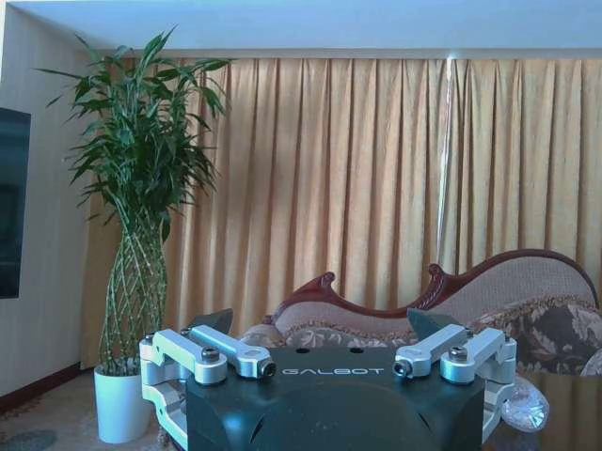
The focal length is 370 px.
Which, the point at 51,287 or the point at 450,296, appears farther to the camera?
the point at 51,287

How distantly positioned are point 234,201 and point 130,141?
913 mm

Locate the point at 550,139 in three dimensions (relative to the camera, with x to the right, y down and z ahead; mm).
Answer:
(1661, -611, 2460)

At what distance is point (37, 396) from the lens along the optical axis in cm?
229.6

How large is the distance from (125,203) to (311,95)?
1.45 metres

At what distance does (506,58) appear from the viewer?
2.50m

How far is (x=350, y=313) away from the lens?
1951mm

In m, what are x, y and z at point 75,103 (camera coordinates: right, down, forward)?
(-1.231, -0.689, 1.994)

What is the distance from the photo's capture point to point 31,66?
218.2 centimetres

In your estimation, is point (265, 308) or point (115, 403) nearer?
point (115, 403)

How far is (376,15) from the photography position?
1974 millimetres

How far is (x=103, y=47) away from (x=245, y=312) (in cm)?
207.1

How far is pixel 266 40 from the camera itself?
234.6 cm

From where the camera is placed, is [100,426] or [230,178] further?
[230,178]

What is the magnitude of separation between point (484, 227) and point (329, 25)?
1.63 meters

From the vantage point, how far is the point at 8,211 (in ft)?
6.00

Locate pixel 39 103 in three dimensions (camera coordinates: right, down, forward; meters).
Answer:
(-1.611, -0.779, 2.254)

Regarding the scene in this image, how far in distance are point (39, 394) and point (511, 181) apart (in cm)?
335.4

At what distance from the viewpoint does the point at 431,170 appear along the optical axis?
2.50m

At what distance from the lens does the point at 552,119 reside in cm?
246.4

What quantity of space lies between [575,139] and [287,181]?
1.94 metres
